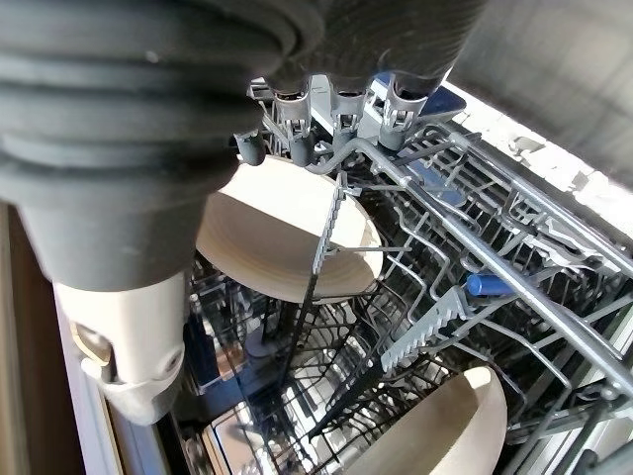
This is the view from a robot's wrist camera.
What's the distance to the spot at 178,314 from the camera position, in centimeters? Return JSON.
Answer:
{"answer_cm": 7.2}
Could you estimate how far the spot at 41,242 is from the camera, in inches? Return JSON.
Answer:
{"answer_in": 2.1}
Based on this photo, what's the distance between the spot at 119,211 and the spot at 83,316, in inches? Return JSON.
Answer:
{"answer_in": 1.1}
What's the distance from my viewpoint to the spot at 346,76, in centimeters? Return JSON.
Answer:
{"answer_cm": 7.5}
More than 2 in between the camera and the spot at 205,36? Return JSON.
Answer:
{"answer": false}
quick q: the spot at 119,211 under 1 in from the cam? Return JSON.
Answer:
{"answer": false}
